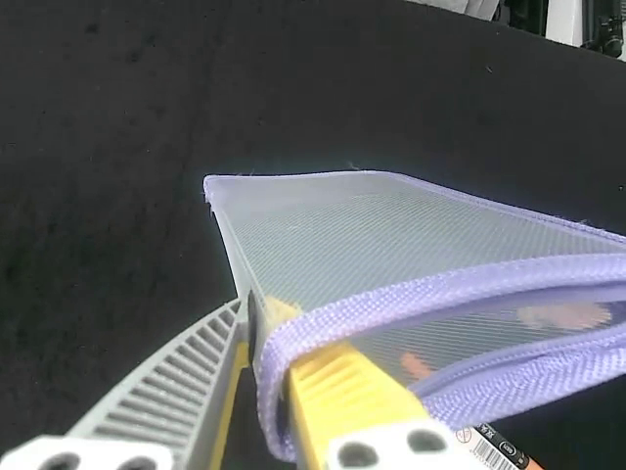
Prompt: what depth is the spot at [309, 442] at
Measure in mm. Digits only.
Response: 80

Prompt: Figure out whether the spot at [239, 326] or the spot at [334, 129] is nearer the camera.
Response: spot at [239, 326]

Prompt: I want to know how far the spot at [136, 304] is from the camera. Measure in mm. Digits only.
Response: 274

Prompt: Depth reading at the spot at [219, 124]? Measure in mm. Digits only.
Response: 298

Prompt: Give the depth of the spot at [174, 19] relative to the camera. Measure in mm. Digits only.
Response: 305

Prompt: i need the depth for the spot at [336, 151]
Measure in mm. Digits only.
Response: 303

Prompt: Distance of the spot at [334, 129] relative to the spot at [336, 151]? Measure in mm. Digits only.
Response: 15

